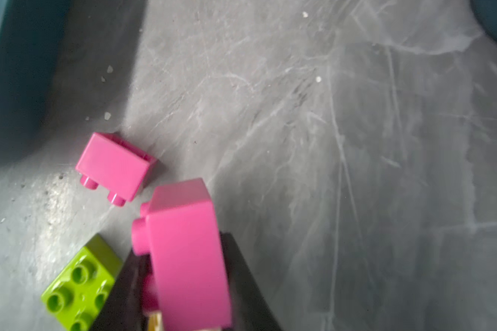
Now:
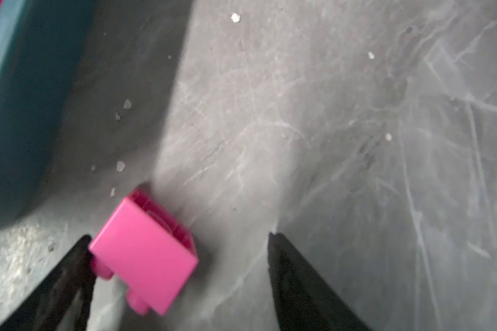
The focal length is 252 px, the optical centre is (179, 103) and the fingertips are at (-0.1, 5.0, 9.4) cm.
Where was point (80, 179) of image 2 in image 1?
[78, 127]
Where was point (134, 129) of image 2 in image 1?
[116, 87]
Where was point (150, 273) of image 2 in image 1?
[123, 176]
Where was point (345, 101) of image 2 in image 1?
[283, 53]
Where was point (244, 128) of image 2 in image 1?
[201, 80]
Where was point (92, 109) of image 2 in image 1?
[83, 75]
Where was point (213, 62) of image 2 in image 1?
[174, 31]
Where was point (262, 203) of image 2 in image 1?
[216, 136]
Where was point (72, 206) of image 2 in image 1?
[74, 147]
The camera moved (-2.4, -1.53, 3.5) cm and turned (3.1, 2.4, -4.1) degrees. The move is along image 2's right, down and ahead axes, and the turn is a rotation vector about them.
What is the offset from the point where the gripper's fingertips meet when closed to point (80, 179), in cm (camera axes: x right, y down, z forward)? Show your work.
In image 1: (78, 127)
Lens distortion: small
With the camera's turn undone = (78, 127) rotated by (-3.1, -2.4, 4.1) degrees = (63, 134)
Disparity in y = 134 - 179 = -45 px
Pixels from centre = 134 - 103 = 31 px
Depth = (focal length · move down - pixels from centre · move ahead) / disparity = (252 · (-1.53) - 31 · 3.5) / (-45) = (-385.56 - 108.5) / (-45) = -494.06 / (-45) = 11.0 cm
Right of the camera ≈ -4.3 cm
Down from the camera ≈ 3.1 cm
From the fingertips = (right, down, depth) - fingertips = (-4.3, 3.1, 11.0) - (-0.1, 5.0, 9.4) = (-4.2, -1.9, 1.6) cm
Would closing now pinch that exact spot? no
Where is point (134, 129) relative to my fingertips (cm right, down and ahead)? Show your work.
In image 1: (116, 87)
Lens distortion: small, but non-square pixels can throw off triangulation
Depth ≈ 12.0 cm
Right of the camera = (x - centre x) · depth / focal length = (134 - 179) · 12.0 / 252 = -2.1 cm
Down from the camera = (y - centre y) · depth / focal length = (129 - 103) · 12.0 / 252 = 1.2 cm
From the fingertips = (right, down, depth) - fingertips = (-2.1, 1.2, 12.0) - (-0.1, 5.0, 9.4) = (-2.0, -3.8, 2.6) cm
Would closing now pinch that exact spot? no
